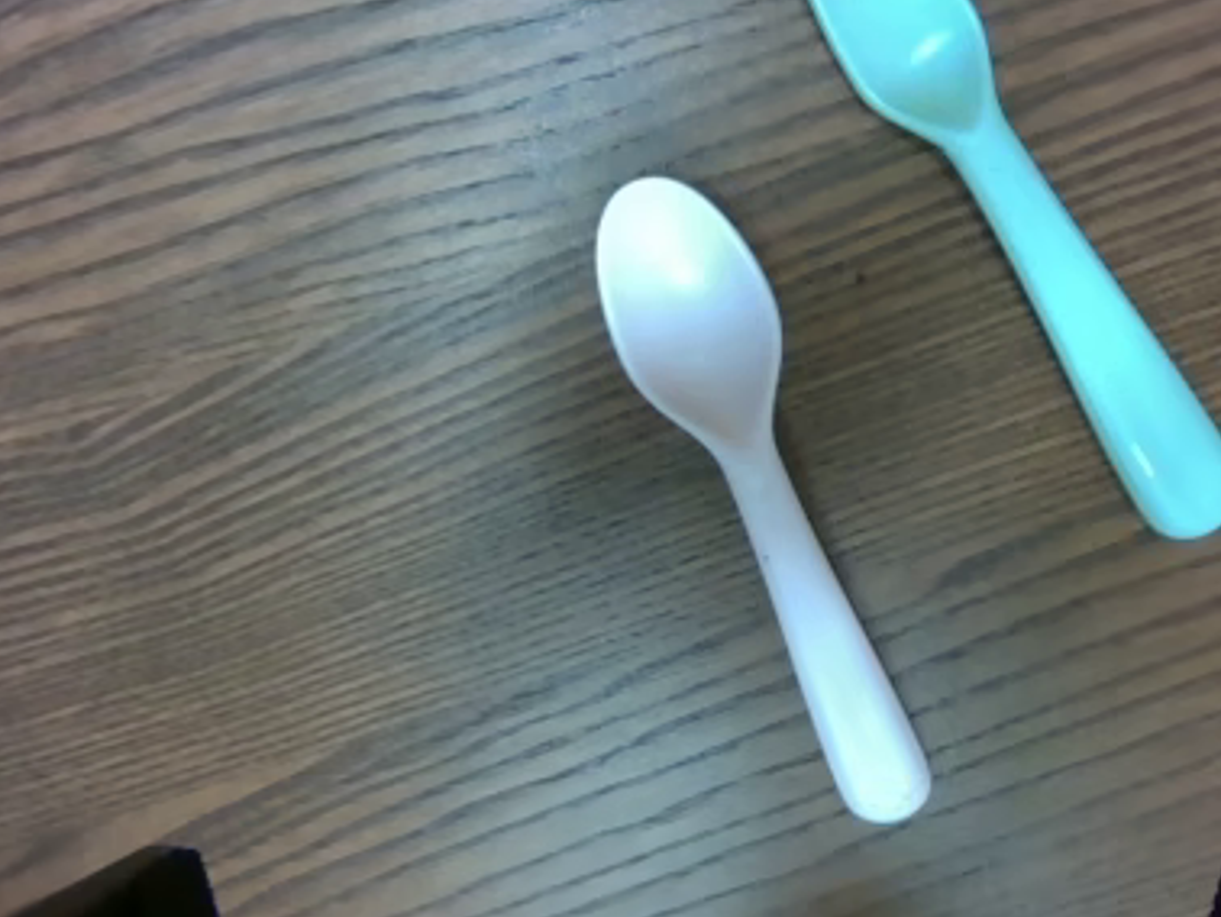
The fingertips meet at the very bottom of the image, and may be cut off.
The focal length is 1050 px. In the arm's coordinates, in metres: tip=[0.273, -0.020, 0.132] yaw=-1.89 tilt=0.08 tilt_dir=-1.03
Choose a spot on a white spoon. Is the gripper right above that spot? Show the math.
White spoon: pixel (692, 321)
Spot straight below the gripper: (663, 452)
Gap right in the image ≈ 0.006 m
Gap up in the image ≈ 0.030 m
Image right, in the arm's axes = (cos(yaw), sin(yaw)) = (cos(-1.89), sin(-1.89)) = (-0.314, -0.949)
Image up, in the arm's axes = (-sin(yaw), cos(yaw)) = (0.949, -0.314)
Move = gap right · image right + gap up · image up = 0.006 · (-0.314, -0.949) + 0.030 · (0.949, -0.314) = (0.027, -0.015) m
Target = tip + move = (0.273, -0.020) + (0.027, -0.015) = (0.300, -0.035) m
Length of the move = √(0.027² + (-0.015)²) = 0.031 m
Lined up (within 0.02 m)? 0.031 ≥ 0.02, so no
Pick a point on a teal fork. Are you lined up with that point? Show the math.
Teal fork: pixel (915, 43)
Spot straight below the gripper: (663, 452)
Gap right in the image ≈ 0.046 m
Gap up in the image ≈ 0.081 m
Image right, in the arm's axes = (cos(yaw), sin(yaw)) = (cos(-1.89), sin(-1.89)) = (-0.314, -0.949)
Image up, in the arm's axes = (-sin(yaw), cos(yaw)) = (0.949, -0.314)
Move = gap right · image right + gap up · image up = 0.046 · (-0.314, -0.949) + 0.081 · (0.949, -0.314) = (0.062, -0.069) m
Target = tip + move = (0.273, -0.020) + (0.062, -0.069) = (0.335, -0.089) m
Length of the move = √(0.062² + (-0.069)²) = 0.093 m
Lined up (within 0.02 m)? 0.093 ≥ 0.02, so no
